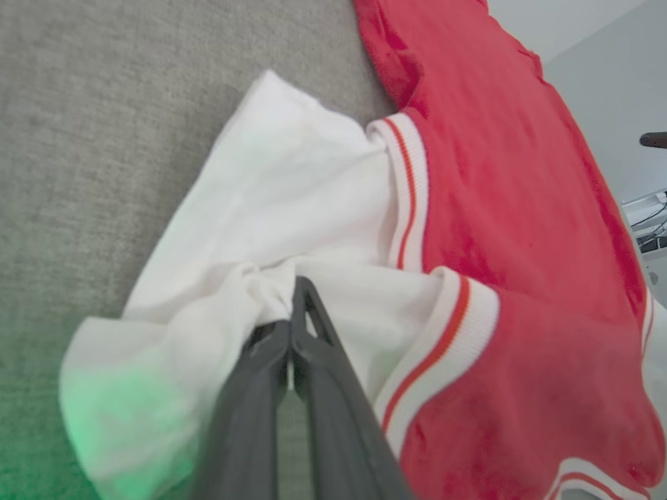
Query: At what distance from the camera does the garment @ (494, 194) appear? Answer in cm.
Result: Around 17.5 centimetres.
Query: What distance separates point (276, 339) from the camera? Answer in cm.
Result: Around 8.0 centimetres.
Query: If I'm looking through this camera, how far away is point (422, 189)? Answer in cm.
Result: Around 13.7 centimetres.
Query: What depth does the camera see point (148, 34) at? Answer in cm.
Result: Around 9.3 centimetres.
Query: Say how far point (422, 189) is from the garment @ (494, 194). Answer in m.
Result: Around 0.055 metres.
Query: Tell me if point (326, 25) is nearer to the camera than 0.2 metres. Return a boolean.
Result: True
